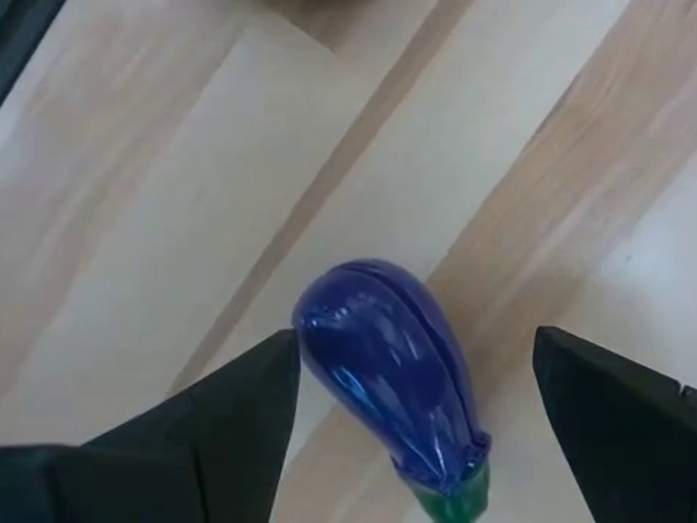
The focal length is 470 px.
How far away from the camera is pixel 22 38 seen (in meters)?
0.153

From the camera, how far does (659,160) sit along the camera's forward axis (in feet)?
0.407

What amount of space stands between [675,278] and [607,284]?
1.8 cm

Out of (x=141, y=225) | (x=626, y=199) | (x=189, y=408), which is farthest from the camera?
(x=141, y=225)

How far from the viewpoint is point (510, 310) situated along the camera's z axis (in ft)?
0.431

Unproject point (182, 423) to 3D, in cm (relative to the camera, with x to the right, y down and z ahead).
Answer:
(-2.2, 2.2, 6.4)

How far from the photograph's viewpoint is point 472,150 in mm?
132

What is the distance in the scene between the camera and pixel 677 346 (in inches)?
4.88

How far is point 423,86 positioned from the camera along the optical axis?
0.440ft

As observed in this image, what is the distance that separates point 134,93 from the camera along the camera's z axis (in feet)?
0.487

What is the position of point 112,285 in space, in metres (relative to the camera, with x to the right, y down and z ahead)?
(-0.074, 0.008, 0.151)

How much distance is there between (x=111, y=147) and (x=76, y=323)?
57mm

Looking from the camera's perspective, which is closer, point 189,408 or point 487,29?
point 189,408

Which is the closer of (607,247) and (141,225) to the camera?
(607,247)

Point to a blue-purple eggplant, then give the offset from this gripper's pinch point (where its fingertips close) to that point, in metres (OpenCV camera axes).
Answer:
(386, 369), offset (-0.007, 0.005, -0.001)

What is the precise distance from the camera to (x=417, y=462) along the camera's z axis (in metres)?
0.109

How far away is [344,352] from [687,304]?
0.312 feet

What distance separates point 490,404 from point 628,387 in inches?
2.58
